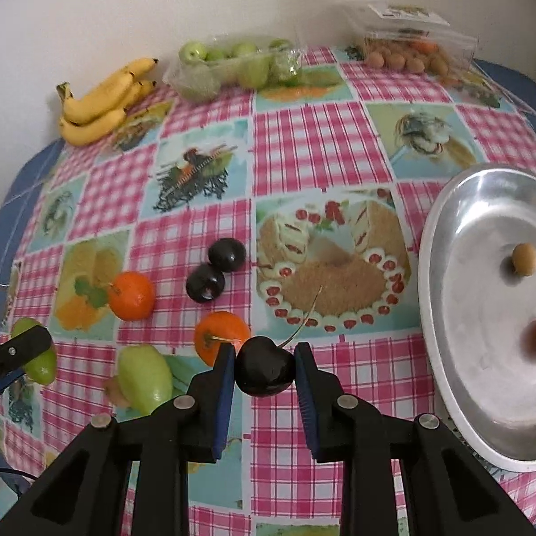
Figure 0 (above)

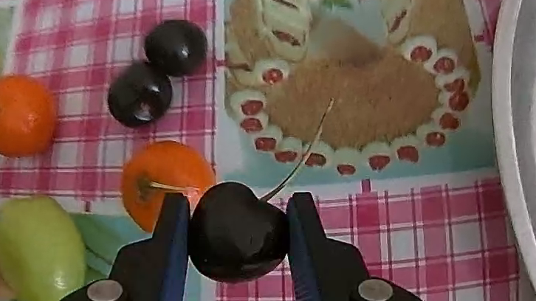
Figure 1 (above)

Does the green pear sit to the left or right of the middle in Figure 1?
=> Left.
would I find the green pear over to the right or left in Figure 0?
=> Left.
